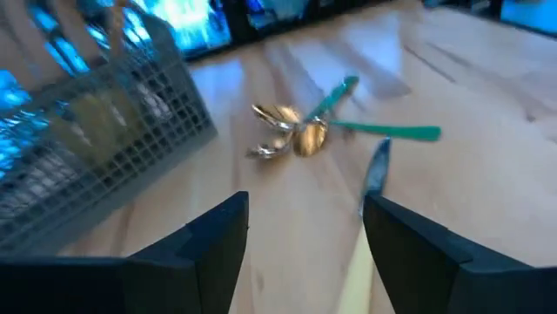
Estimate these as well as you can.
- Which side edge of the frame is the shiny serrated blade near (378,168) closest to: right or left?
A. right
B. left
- A. right
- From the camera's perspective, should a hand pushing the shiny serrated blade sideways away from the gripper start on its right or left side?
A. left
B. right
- A. left
